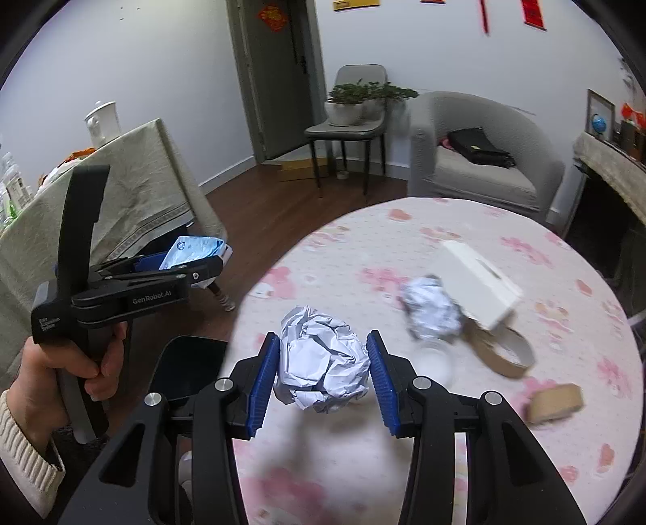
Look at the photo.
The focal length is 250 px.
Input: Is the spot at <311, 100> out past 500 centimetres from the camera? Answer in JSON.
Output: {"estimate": false}
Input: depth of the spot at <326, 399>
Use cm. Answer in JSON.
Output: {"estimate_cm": 9.3}
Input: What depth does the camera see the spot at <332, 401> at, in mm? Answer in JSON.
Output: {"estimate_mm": 100}
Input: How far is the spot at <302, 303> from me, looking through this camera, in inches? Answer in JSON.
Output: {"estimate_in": 8.8}
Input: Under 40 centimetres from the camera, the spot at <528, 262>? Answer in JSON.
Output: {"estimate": true}
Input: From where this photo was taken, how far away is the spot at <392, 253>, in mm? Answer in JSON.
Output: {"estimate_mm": 261}
